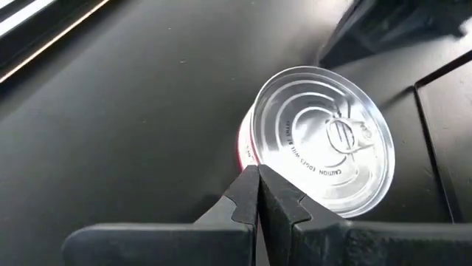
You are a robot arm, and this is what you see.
Q: To get rid of the pull-tab with a single half-width crop, which side should I cut away, right or left?
A: right
Q: To keep the pull-tab in view, which half of the photo should you cover, the left or right?
A: left
